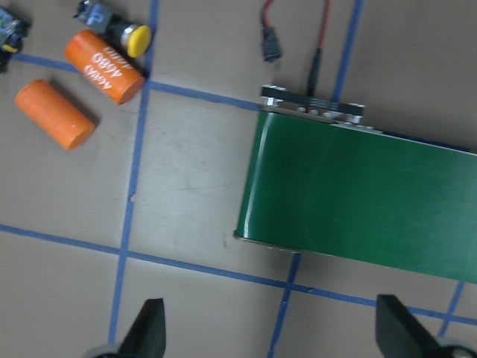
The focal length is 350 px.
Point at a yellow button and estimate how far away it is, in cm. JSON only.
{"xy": [139, 37], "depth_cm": 39.7}
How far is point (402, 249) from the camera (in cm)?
40.6
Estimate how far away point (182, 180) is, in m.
0.465
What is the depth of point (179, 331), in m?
0.520
